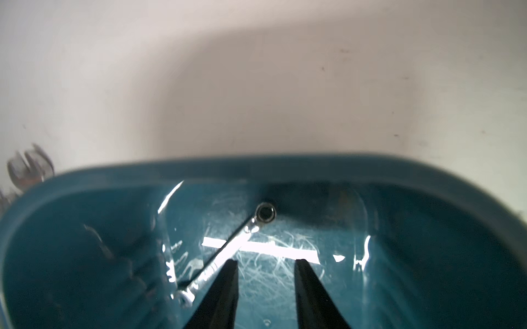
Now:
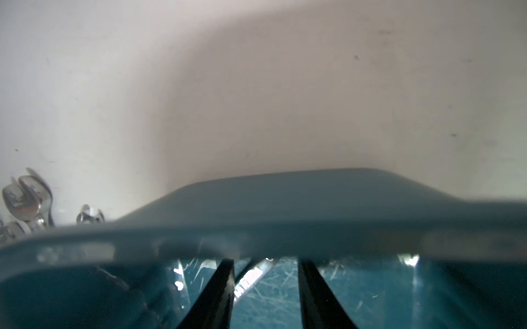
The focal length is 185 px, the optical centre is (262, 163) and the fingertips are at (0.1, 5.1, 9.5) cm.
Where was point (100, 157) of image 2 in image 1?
[102, 137]
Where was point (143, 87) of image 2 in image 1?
[145, 79]
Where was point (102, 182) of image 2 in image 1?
[102, 159]
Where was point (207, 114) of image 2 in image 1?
[199, 105]
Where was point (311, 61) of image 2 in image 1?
[287, 69]
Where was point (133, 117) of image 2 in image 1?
[135, 104]
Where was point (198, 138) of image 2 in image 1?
[190, 125]
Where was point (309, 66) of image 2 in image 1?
[285, 73]
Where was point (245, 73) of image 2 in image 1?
[233, 74]
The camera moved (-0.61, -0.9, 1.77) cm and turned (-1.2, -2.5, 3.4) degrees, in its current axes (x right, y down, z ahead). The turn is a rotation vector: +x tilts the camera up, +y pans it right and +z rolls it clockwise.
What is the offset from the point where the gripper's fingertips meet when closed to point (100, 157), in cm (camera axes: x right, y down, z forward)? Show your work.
Same point in image 1: (102, 137)
Lens distortion: small
Without the rotation = (102, 137) rotated by (1.2, 2.5, -3.4) degrees = (114, 143)
Disparity in x = 114 − 100 = 14 px
Pixels from centre = 114 − 262 = -148 px
Depth = (focal length × move right − pixels from centre × move ahead) / disparity = (185 × (-0.61) − (-148) × 1.77) / 14 = (-112.85 − (-261.96)) / 14 = 149.11 / 14 = 10.7 cm
Right of the camera = (x − centre x) × depth / focal length = (100 − 262) × 10.7 / 185 = -9.4 cm
Down from the camera = (y − centre y) × depth / focal length = (157 − 163) × 10.7 / 185 = -0.3 cm
From the fingertips = (right, down, depth) − fingertips = (-9.4, -0.3, 10.7) − (0.1, 5.1, 9.5) = (-9.5, -5.4, 1.2) cm
If I closed now, would that point be between the fingertips? no
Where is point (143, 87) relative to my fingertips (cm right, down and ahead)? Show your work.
Same point in image 1: (145, 79)
Lens distortion: small
Without the rotation = (145, 79) rotated by (1.2, 2.5, -3.4) degrees = (150, 83)
Disparity in x = 150 − 143 = 7 px, too small to triangulate
Depth by eye ≈ 9.0 cm
Right of the camera ≈ -5.8 cm
Down from the camera ≈ -3.5 cm
From the fingertips = (right, down, depth) − fingertips = (-5.8, -3.5, 9.0) − (0.1, 5.1, 9.5) = (-5.9, -8.6, -0.5) cm
If I closed now, would that point be between the fingertips? no
